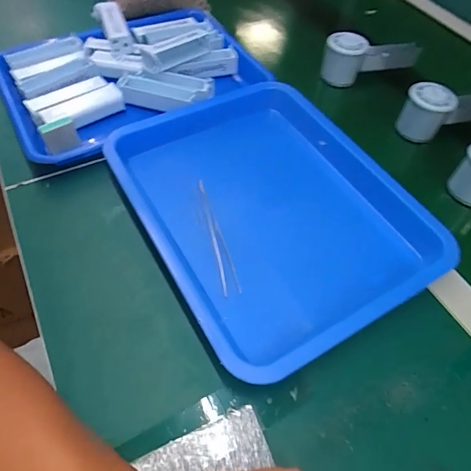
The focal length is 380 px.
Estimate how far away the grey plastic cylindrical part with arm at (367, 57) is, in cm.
58.5
